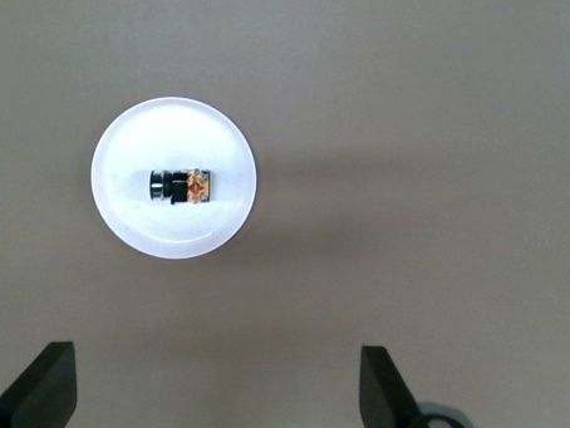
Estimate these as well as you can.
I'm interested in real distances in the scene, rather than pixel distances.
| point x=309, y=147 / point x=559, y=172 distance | 301 mm. |
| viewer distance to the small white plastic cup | No small white plastic cup visible. |
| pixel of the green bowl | No green bowl in this image. |
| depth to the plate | 551 mm. |
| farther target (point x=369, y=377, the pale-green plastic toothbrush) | No pale-green plastic toothbrush in this image. |
